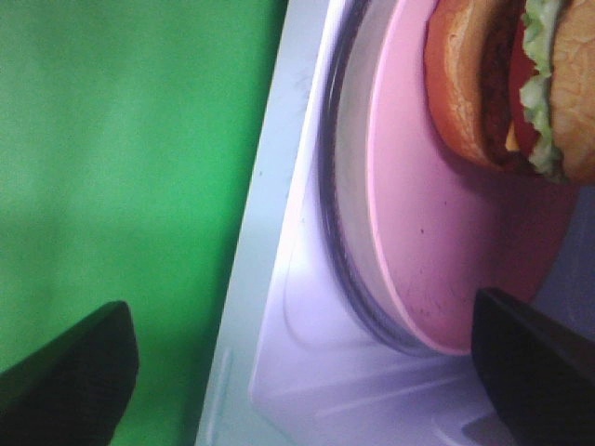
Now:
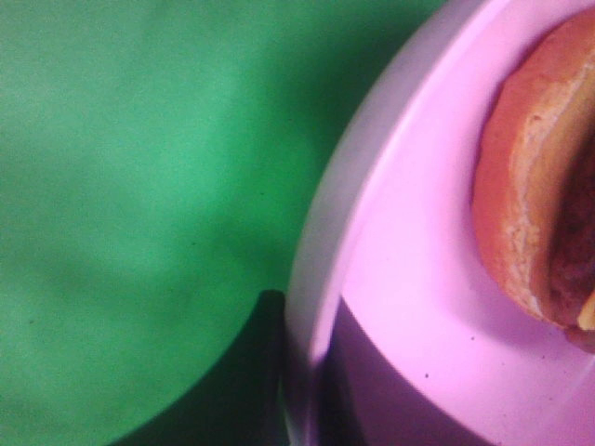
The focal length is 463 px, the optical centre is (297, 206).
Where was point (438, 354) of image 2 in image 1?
[271, 292]
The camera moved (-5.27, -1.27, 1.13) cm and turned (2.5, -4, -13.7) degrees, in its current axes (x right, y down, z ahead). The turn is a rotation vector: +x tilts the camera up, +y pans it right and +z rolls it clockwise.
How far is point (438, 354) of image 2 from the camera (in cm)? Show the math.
Same point in image 1: (271, 292)
Lens distortion: small
Corrected for the turn = (271, 292) rotated by (-2.5, 4, 13.7) degrees = (281, 308)
Disparity in x = 281 - 438 = -157 px
Pixels from centre = 281 - 297 = -16 px
Depth = (focal length × move right - pixels from centre × move ahead) / disparity = (463 × (-5.27) - (-16) × 1.13) / (-157) = (-2440.01 - (-18.08)) / (-157) = -2421.93 / (-157) = 15.4 cm
